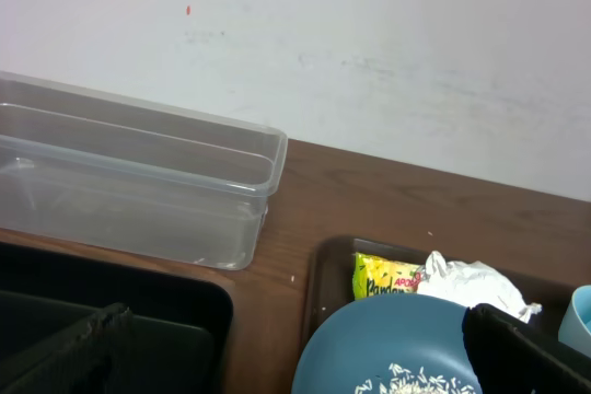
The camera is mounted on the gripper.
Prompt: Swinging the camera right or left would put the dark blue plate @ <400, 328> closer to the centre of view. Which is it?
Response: right

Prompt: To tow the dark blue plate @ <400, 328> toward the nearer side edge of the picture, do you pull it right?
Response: yes

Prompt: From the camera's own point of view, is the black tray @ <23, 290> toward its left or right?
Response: left

